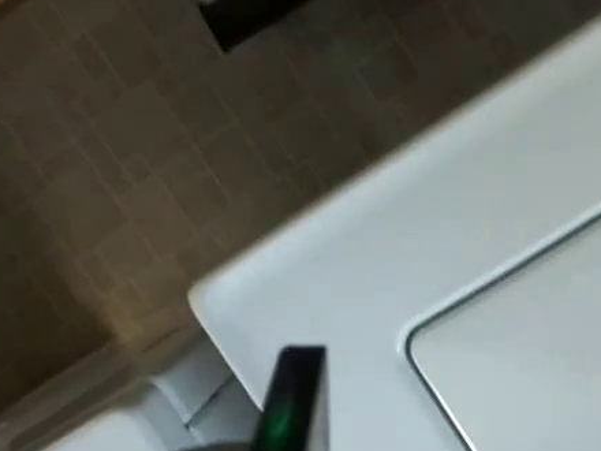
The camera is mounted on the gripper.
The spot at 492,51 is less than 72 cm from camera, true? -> No
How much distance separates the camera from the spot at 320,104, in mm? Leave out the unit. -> 1492
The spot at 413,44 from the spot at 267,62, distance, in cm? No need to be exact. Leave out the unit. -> 22
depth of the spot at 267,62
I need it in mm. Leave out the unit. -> 1504
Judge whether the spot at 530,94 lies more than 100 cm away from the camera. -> No
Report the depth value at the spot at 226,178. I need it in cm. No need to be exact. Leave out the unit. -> 155
